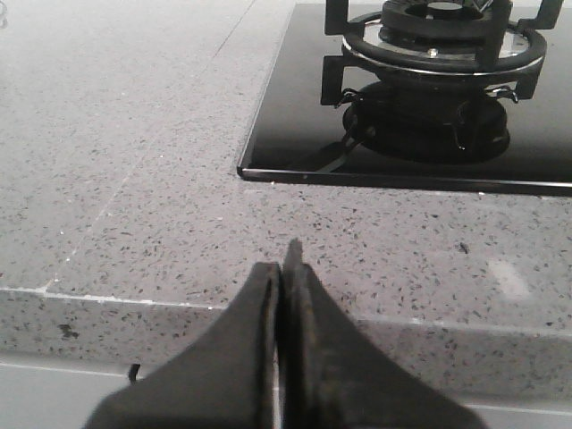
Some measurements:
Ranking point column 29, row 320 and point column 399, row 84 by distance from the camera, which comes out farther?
Point column 399, row 84.
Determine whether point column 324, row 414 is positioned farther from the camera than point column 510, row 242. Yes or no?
No.
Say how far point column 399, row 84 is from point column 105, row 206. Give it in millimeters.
234 mm.
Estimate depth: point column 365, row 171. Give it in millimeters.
235 mm.
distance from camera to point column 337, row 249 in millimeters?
187 mm.
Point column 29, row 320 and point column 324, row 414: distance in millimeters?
155 mm.
